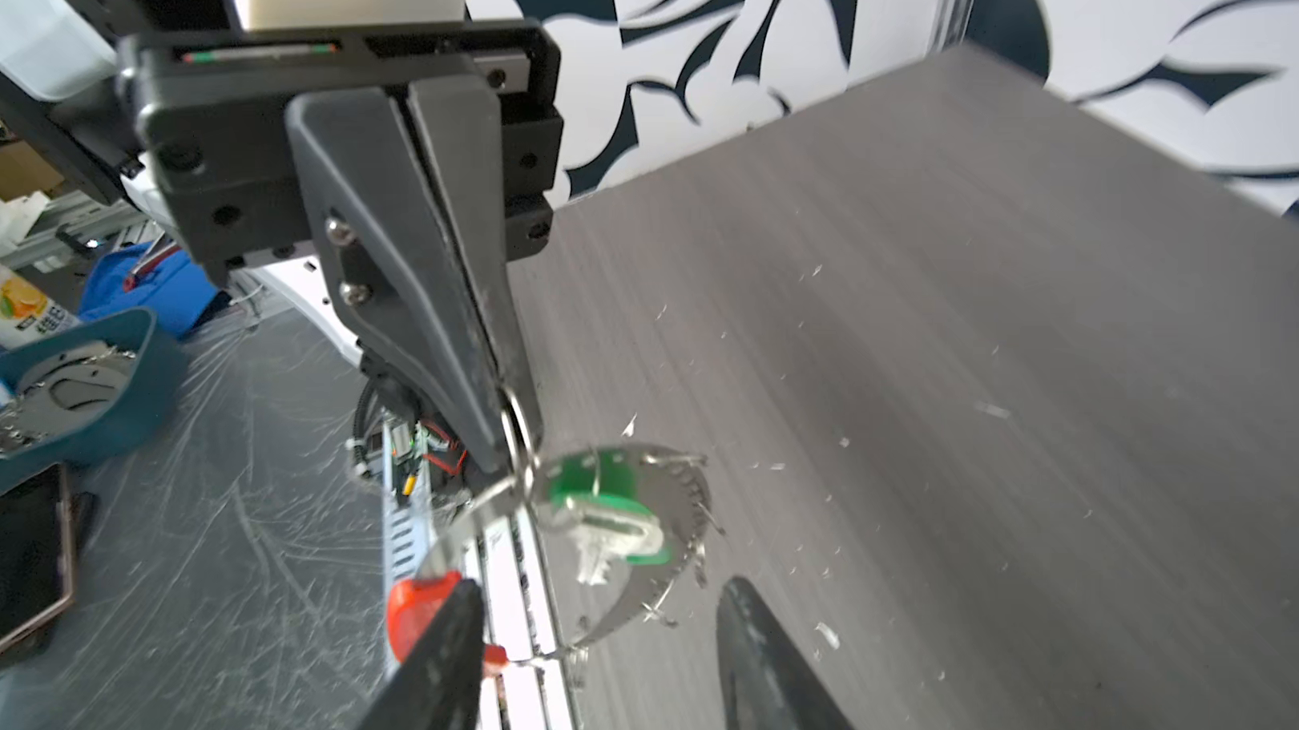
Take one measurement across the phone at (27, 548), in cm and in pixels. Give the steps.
Physical size ~ 16.0 cm
Edges: (18, 642), (36, 474)
Apparent size = sqrt((36 - 18)**2 + (642 - 474)**2) = 169 px
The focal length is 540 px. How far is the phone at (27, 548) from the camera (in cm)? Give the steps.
Depth = focal length * physical size / apparent size = 540 * 16.0 / 169 = 51.1 cm
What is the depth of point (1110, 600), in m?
0.340
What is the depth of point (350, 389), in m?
0.578
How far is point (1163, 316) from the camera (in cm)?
44.6
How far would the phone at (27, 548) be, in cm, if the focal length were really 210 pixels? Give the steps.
Depth = focal length * physical size / apparent size = 210 * 16.0 / 169 = 19.9 cm
